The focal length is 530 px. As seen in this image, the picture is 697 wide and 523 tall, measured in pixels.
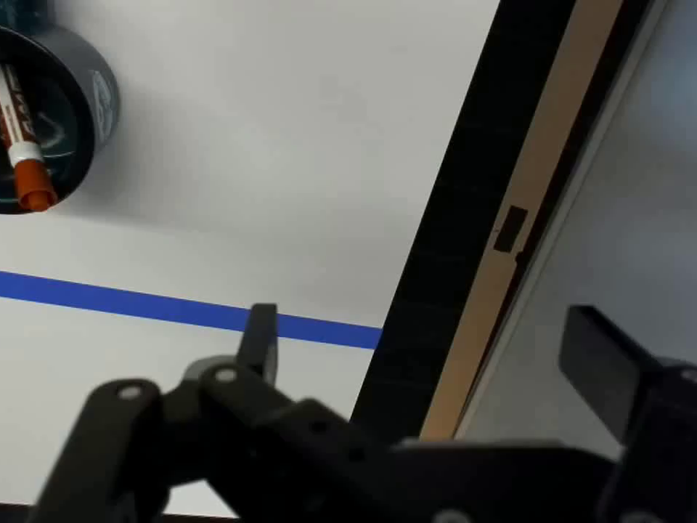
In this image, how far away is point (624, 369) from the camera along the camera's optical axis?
13.2 cm

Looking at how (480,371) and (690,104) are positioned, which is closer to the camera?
(690,104)

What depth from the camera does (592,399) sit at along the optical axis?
146 millimetres

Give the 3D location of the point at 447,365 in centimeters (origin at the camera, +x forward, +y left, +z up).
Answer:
(156.3, -28.6, -30.3)

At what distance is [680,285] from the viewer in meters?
0.981

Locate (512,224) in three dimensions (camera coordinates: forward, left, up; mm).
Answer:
(1395, -418, 94)

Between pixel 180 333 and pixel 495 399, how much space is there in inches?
47.00

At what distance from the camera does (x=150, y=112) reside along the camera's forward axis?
0.370 m

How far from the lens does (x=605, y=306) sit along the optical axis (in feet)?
3.761

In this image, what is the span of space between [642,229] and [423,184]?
0.841 m

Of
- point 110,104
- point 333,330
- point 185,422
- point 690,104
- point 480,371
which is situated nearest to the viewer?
point 185,422

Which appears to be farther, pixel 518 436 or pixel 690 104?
pixel 518 436

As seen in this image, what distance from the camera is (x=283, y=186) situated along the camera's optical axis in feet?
1.352

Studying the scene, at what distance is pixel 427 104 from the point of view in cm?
40.1

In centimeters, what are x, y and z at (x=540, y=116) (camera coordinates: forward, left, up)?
(128.8, -45.1, 34.2)

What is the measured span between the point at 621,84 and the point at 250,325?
1310mm

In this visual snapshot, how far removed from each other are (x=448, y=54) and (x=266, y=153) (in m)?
0.149

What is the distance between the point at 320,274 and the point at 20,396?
0.292 m

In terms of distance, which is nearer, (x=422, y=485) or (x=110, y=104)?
(x=422, y=485)

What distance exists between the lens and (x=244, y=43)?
1.179ft

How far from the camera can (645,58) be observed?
117.0 cm

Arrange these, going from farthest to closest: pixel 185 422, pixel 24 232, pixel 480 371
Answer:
1. pixel 480 371
2. pixel 24 232
3. pixel 185 422

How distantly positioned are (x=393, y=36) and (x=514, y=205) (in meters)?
1.078
